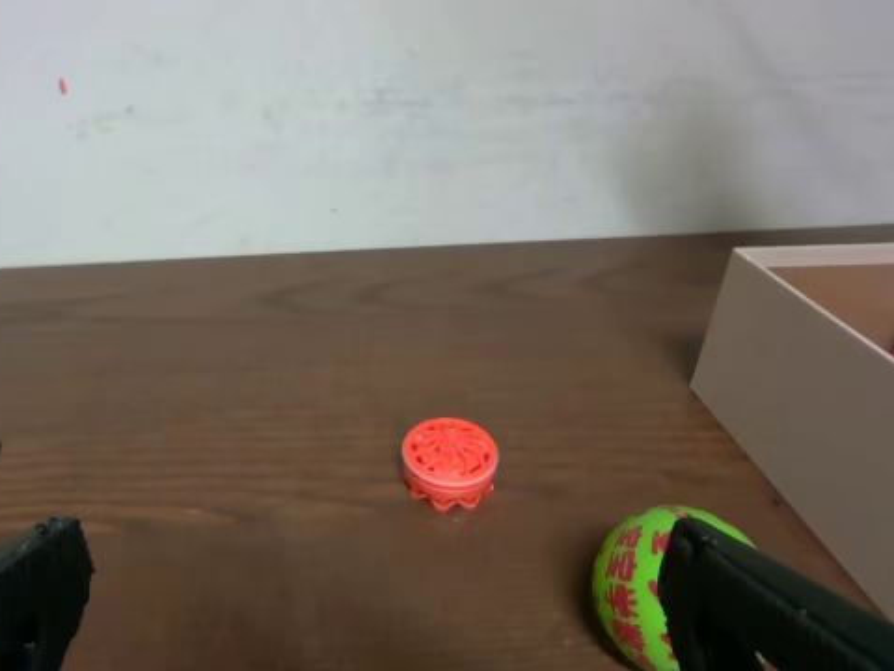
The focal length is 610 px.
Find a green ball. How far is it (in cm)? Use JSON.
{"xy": [630, 556], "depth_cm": 23.2}
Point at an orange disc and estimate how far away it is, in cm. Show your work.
Position in the image: (447, 448)
Edges: (405, 464), (496, 464)
Span in pixels = 496 - 405 = 91 px
Physical span ≈ 4.9 cm
Depth = focal length × physical span / span in pixels = 610 × 4.9 / 91 = 32.8 cm
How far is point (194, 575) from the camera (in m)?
0.293
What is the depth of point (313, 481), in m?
0.345
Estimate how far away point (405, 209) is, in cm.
60.5
